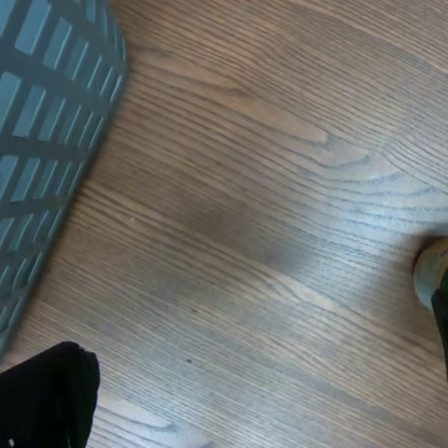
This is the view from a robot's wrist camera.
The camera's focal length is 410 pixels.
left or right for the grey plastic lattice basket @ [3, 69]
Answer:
left
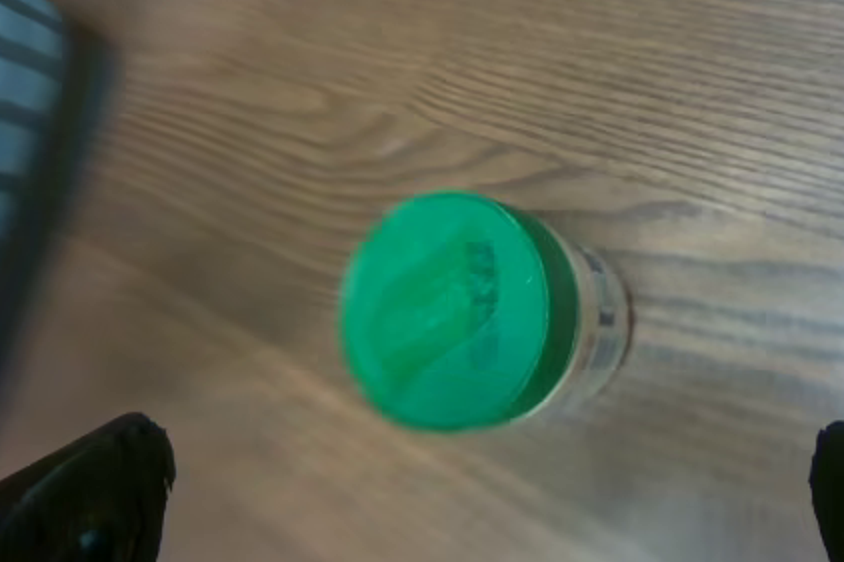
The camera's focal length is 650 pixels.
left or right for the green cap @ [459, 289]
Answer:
left
